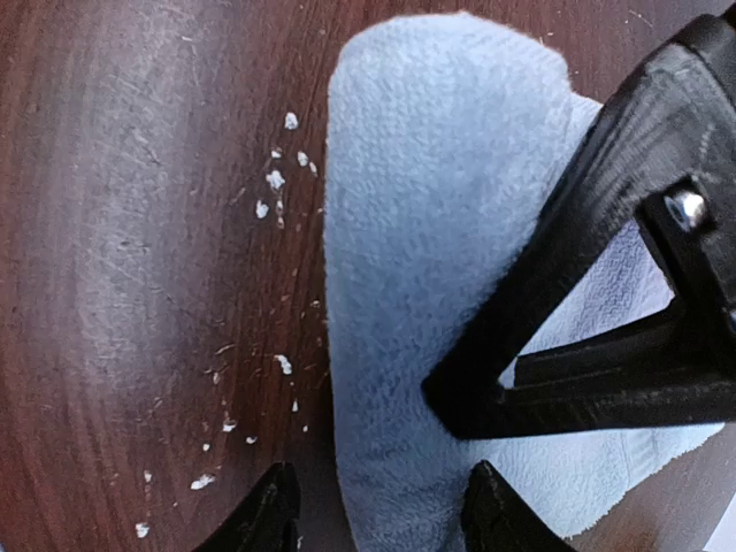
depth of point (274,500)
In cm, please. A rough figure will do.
Approx. 7 cm.
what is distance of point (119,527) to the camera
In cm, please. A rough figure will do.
Approx. 9 cm.
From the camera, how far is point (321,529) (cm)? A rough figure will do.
Approx. 11 cm.
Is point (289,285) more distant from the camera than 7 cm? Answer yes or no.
Yes.
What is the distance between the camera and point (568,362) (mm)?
Approx. 81 mm.
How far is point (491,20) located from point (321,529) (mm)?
Approx. 175 mm.
